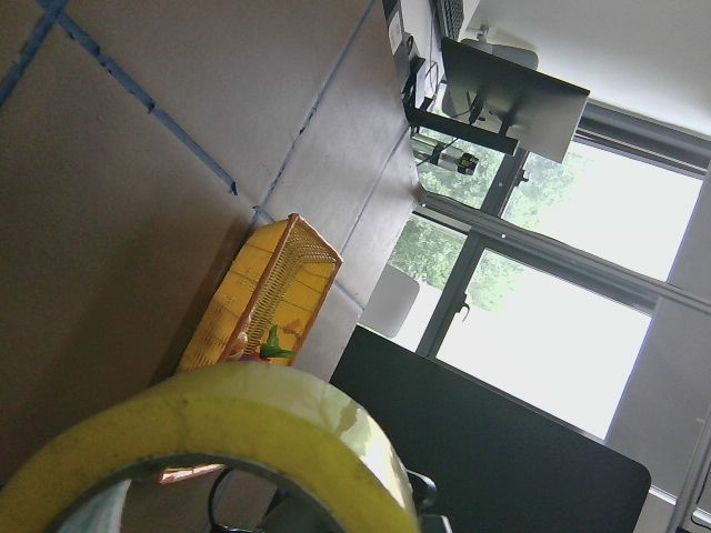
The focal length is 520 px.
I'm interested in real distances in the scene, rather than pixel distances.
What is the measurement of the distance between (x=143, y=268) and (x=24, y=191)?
0.22 m

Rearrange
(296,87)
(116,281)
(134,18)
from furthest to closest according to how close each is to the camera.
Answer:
(296,87) → (116,281) → (134,18)

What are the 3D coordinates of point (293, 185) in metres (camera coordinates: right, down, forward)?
(-0.109, -0.146, 0.903)

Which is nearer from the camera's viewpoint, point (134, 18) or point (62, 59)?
point (62, 59)

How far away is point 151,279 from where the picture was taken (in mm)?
666

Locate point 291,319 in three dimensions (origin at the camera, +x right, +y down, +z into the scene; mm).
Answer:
(-118, 91, 945)

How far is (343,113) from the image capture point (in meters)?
0.98

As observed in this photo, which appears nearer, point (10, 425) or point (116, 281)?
point (10, 425)

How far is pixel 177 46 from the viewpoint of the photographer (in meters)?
0.54

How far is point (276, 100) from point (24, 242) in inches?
16.75

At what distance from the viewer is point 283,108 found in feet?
2.67

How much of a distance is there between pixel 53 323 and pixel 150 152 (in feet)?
0.69

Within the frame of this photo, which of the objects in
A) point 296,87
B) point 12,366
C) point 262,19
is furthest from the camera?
point 296,87

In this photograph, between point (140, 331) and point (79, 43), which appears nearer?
point (79, 43)

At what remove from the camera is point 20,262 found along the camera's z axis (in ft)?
1.57

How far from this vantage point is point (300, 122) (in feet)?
2.87

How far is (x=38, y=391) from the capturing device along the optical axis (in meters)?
0.56

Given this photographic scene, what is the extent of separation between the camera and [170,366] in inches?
30.73

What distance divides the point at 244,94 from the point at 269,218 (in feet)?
0.74

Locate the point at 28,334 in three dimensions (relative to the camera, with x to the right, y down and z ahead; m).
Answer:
(-0.331, 0.066, 0.520)

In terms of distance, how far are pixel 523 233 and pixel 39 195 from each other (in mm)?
1237

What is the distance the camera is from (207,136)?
663 millimetres

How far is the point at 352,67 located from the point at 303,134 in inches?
6.97
